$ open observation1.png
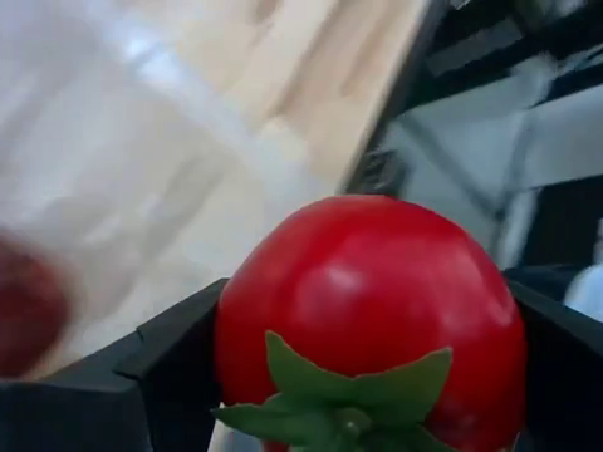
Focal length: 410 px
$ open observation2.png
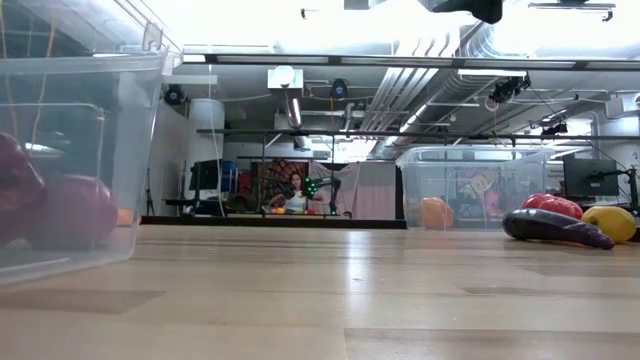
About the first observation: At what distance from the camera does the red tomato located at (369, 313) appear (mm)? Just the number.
69
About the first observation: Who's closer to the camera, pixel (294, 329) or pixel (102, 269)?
pixel (294, 329)
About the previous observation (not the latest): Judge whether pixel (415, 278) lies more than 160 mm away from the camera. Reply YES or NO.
NO.
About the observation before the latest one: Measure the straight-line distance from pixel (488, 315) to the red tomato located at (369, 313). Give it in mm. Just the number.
23
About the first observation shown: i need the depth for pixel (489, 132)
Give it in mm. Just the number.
2151
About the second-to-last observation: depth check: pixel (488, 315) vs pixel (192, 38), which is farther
pixel (192, 38)
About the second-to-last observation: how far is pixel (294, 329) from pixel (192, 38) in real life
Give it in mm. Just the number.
298
